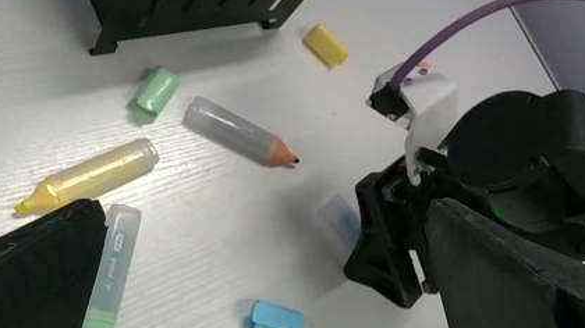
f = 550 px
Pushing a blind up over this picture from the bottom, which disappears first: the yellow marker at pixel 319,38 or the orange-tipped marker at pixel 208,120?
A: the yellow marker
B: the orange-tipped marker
B: the orange-tipped marker
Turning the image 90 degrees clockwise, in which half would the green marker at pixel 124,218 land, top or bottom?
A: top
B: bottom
A: top
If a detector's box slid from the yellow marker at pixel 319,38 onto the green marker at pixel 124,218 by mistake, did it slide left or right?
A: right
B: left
B: left
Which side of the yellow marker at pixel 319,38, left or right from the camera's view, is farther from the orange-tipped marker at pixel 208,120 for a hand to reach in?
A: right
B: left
A: right
